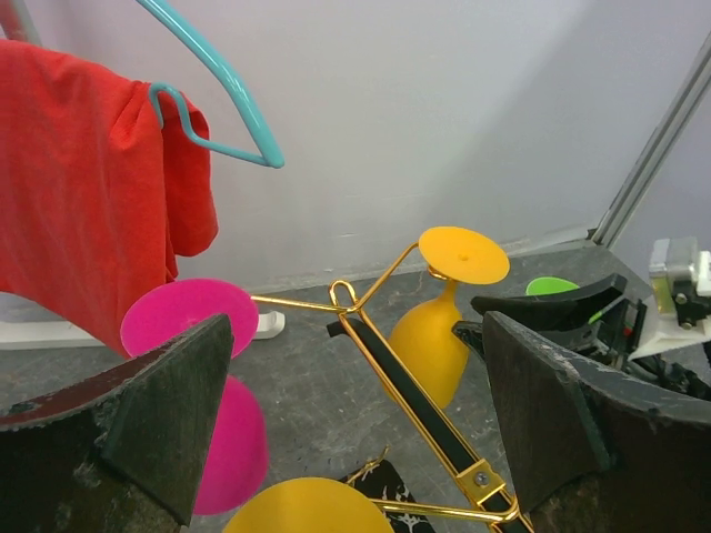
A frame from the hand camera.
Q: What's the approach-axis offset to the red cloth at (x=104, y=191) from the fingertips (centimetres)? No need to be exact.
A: 12 cm.
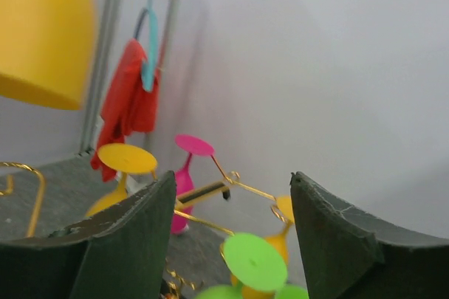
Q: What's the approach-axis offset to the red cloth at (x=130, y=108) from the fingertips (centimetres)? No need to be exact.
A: 29 cm.
